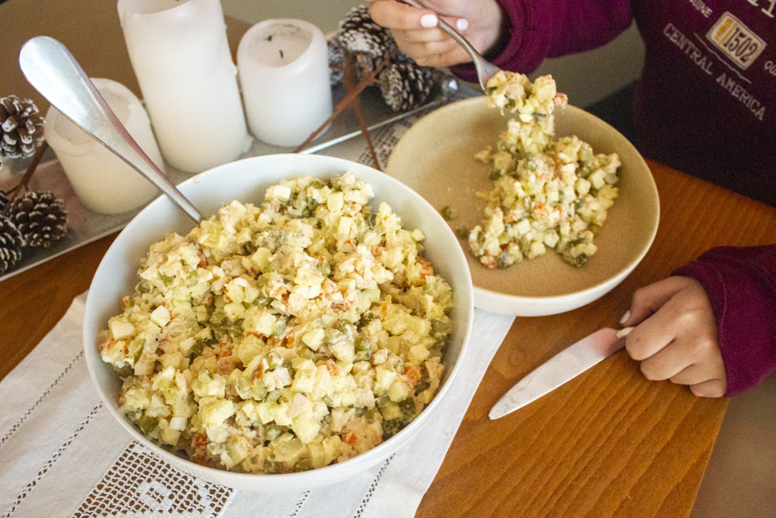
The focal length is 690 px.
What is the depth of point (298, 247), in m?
0.428
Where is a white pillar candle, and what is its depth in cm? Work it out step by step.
Location: (98, 161)
Opposite edges: (92, 80), (119, 212)
Size in pixels = sqrt((119 - 92)**2 + (212 - 80)**2) = 135 px
Real size ~ 9.8 cm
Distance from the camera = focal length * real size / size in pixels = 690 * 9.8 / 135 = 50.1 cm
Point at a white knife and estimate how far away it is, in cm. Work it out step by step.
Location: (561, 370)
Opposite edges: (488, 415), (631, 327)
Size in pixels = sqrt((631 - 488)**2 + (415 - 327)**2) = 168 px
Real size ~ 11.2 cm
Distance from the camera = focal length * real size / size in pixels = 690 * 11.2 / 168 = 46.0 cm
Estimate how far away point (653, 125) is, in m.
0.702
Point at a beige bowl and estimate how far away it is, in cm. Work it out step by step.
Location: (465, 177)
Opposite edges: (403, 137), (635, 263)
Size in pixels = sqrt((635 - 403)**2 + (263 - 137)**2) = 264 px
Real size ~ 21.0 cm
Distance from the camera = focal length * real size / size in pixels = 690 * 21.0 / 264 = 54.9 cm
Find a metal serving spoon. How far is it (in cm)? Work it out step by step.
Location: (90, 110)
Opposite edges: (25, 43), (199, 222)
Size in pixels = sqrt((199 - 25)**2 + (222 - 43)**2) = 250 px
Real size ~ 14.1 cm
Distance from the camera = focal length * real size / size in pixels = 690 * 14.1 / 250 = 38.9 cm
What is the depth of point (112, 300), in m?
0.417
